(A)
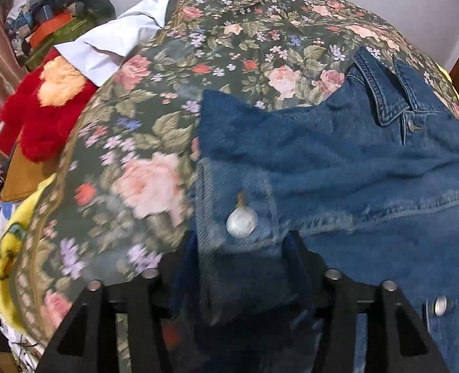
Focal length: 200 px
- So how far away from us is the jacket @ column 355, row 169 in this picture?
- approx. 15.1 centimetres
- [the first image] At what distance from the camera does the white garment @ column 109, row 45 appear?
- approx. 27.7 centimetres
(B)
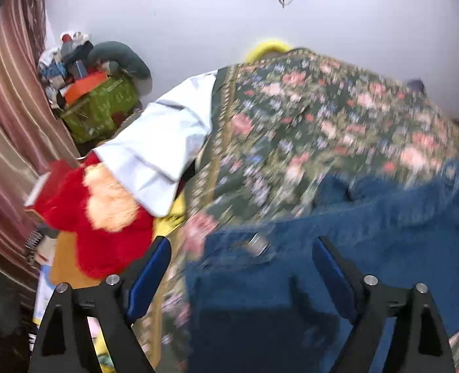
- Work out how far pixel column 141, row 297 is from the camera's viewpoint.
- approx. 6.9 centimetres
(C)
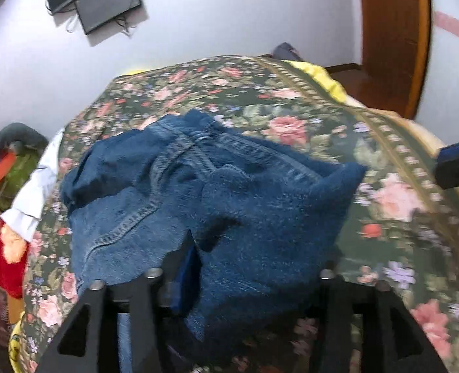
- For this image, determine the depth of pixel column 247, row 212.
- approx. 8.2 centimetres
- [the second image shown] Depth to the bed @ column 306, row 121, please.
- approx. 38.7 centimetres
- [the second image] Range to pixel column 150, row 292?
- approx. 7.8 centimetres
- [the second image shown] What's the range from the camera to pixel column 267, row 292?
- approx. 18.0 centimetres
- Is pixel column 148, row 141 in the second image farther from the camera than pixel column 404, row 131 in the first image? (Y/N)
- Y
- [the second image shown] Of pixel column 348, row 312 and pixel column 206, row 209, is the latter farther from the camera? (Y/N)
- Y
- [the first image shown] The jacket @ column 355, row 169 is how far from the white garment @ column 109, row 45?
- approx. 46.4 centimetres
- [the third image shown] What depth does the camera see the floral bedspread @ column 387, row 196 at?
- approx. 16.6 centimetres
